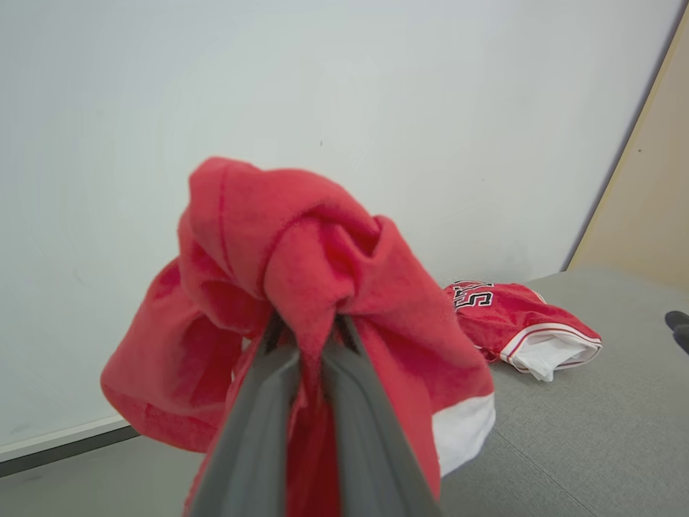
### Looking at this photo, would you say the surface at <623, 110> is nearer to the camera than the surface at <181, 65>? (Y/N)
N

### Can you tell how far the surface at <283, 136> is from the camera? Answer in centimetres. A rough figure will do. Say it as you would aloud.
Sixty-one centimetres

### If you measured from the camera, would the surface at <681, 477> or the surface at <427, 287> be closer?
The surface at <427, 287>

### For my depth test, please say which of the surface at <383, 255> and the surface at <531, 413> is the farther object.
The surface at <531, 413>

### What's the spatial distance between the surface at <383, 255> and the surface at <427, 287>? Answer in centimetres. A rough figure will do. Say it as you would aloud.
Two centimetres

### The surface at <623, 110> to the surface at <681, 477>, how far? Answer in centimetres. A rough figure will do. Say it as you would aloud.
One hundred thirty-seven centimetres

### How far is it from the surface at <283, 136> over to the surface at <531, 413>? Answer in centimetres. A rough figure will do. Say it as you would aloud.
Fifty-six centimetres

